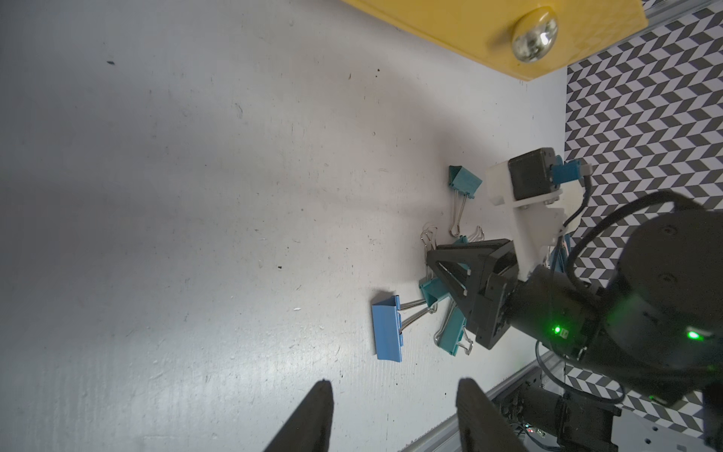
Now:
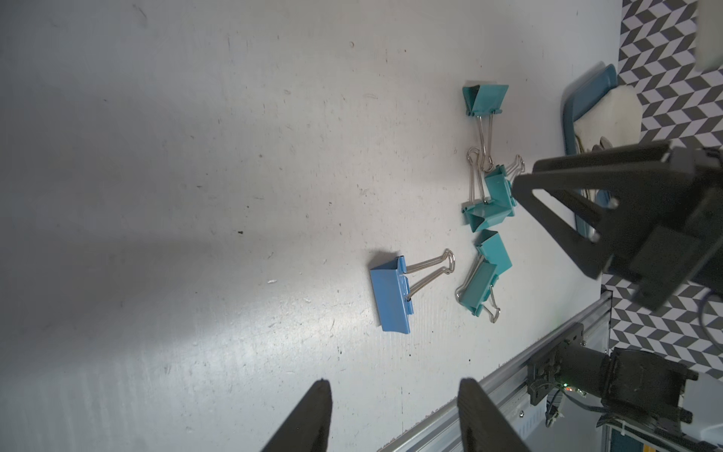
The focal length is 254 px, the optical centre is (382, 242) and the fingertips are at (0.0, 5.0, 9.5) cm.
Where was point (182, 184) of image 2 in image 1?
[245, 227]
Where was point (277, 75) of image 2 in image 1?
[321, 152]
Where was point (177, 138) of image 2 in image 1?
[247, 193]
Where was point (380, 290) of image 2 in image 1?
[378, 323]
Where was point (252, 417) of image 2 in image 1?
[265, 430]
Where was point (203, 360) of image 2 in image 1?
[235, 373]
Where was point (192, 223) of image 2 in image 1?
[247, 258]
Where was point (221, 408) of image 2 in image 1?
[242, 418]
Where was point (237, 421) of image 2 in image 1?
[253, 432]
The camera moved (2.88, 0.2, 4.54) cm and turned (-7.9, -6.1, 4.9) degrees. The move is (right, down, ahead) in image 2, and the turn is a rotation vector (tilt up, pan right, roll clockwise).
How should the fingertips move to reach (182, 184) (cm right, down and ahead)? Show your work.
In image 1: (245, 227)
Lens distortion: small
With the camera's turn undone = (245, 227) rotated by (7.9, 6.1, -4.9) degrees = (274, 203)
Shift in x = 274 - 182 = 92 px
Pixels from centre = 274 - 382 = -108 px
Depth = (focal length * move right - pixels from centre * move ahead) / shift = (254 * 2.88 - (-108) * 4.54) / 92 = (731.52 - (-490.32)) / 92 = 1221.84 / 92 = 13.3 cm
Right of the camera: about -10.6 cm
Down from the camera: about -2.9 cm
Offset = (right, down, depth) - fingertips = (-10.6, -2.9, 13.3) - (0.0, 5.0, 9.5) = (-10.6, -7.9, 3.8) cm
Between the fingers? no
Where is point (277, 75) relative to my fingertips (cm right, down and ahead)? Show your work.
In image 1: (321, 152)
Lens distortion: small
With the camera's turn undone = (321, 152) rotated by (7.9, 6.1, -4.9) degrees = (337, 118)
Shift in x = 337 - 277 = 60 px
Pixels from centre = 337 - 382 = -45 px
Depth = (focal length * move right - pixels from centre * move ahead) / shift = (254 * 2.88 - (-45) * 4.54) / 60 = (731.52 - (-204.3)) / 60 = 935.82 / 60 = 15.6 cm
Right of the camera: about -6.5 cm
Down from the camera: about -9.7 cm
Offset = (right, down, depth) - fingertips = (-6.5, -9.7, 15.6) - (0.0, 5.0, 9.5) = (-6.5, -14.7, 6.1) cm
Between the fingers? no
